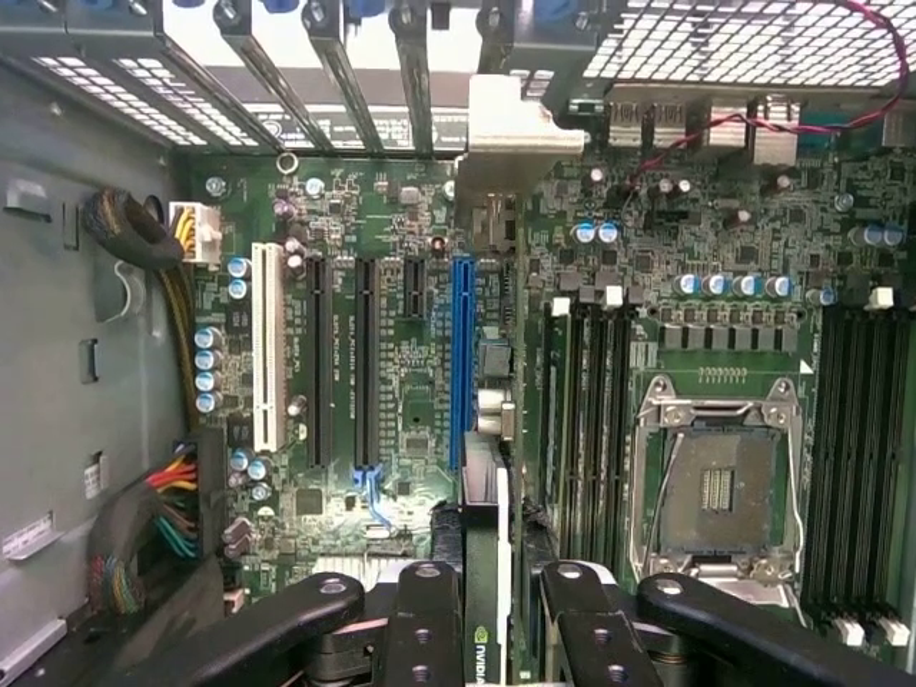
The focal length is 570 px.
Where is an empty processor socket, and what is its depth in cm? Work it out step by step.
Pixel: (716, 480)
Opposite edges: (714, 559), (717, 397)
Size in pixels = sqrt((717 - 714)^2 + (559 - 397)^2) = 162 px
True size ≈ 7.4 cm
Distance from the camera = focal length * true size / size in pixels = 570 * 7.4 / 162 = 26.0 cm
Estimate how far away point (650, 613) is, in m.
0.095
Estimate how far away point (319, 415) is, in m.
0.243
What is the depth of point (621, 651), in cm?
7.8
